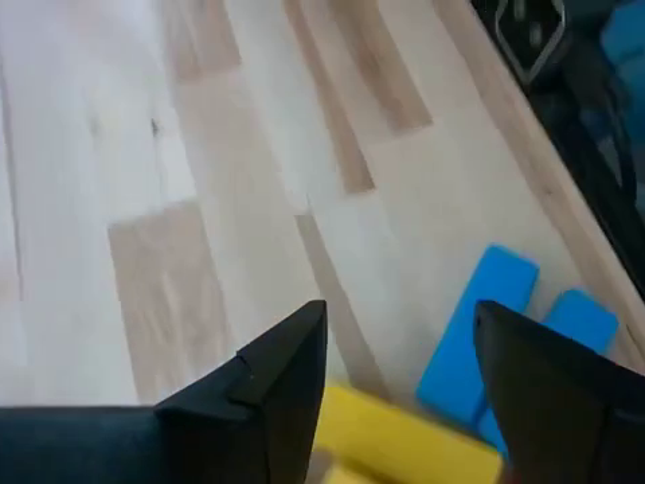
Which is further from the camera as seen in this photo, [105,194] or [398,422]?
[105,194]

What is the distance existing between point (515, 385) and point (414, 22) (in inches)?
9.38

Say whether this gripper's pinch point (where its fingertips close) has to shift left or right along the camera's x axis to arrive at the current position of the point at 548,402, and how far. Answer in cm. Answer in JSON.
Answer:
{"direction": "right", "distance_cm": 1.7}

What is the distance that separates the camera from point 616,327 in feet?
0.564

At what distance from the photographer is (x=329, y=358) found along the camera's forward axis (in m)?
0.194

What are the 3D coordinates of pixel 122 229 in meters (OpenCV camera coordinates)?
(-0.098, -0.006, 0.224)

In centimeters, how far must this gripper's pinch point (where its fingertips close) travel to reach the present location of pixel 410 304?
9.4

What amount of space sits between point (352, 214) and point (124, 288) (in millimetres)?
114

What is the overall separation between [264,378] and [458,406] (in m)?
0.128

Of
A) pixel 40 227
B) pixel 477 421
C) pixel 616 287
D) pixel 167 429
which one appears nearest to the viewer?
pixel 167 429

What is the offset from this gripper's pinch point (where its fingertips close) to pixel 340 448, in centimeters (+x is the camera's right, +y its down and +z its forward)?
(-1.3, 5.9, 5.9)

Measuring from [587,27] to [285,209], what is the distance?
0.539 ft

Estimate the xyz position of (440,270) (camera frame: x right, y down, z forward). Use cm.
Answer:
(5.6, 1.4, 20.3)

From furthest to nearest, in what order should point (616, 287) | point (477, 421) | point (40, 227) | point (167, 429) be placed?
point (40, 227) > point (616, 287) > point (477, 421) > point (167, 429)

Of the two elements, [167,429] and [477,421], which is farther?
[477,421]

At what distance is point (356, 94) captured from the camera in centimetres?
24.1

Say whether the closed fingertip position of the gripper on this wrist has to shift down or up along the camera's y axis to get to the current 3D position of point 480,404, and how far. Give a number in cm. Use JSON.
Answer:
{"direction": "down", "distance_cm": 4.5}

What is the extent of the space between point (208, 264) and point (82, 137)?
0.342 feet

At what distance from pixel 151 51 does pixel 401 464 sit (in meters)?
0.254

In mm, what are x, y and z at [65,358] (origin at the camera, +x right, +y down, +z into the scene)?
(-115, 52, 204)

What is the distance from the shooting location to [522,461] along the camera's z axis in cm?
7.8

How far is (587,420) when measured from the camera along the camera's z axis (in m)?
0.058

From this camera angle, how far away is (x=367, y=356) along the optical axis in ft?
0.632

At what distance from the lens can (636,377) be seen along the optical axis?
0.063m

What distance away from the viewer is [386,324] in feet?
0.646

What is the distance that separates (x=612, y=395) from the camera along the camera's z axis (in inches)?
2.26

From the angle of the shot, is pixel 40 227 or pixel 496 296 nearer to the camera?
pixel 496 296
